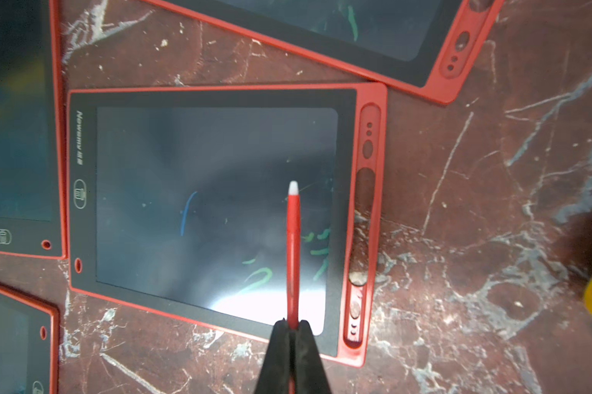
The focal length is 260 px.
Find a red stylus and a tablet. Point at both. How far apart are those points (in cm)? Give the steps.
Red stylus: pixel (292, 208), depth ~ 8.4 cm
Tablet: pixel (185, 160), depth ~ 16.8 cm
Gap in the image plane ~ 7.2 cm
Depth gap = 16.8 - 8.4 = 8.4 cm
Total distance = sqrt(gap in the image plane**2 + depth gap**2) = sqrt(7.2**2 + 8.4**2) = 11.1 cm
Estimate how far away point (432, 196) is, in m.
0.132
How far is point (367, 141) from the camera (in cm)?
13.8
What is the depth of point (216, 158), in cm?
16.2
